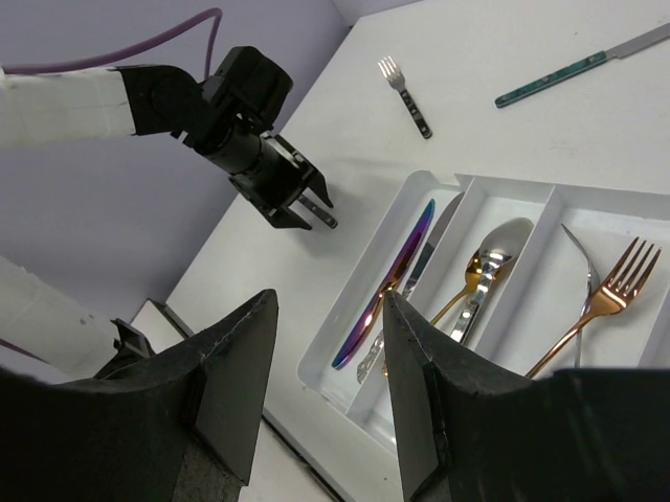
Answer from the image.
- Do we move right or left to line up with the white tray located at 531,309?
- Right
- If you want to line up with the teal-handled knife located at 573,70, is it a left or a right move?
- Right
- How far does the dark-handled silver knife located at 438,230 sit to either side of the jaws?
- Right 0.106m
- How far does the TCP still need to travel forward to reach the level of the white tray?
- 0.101m
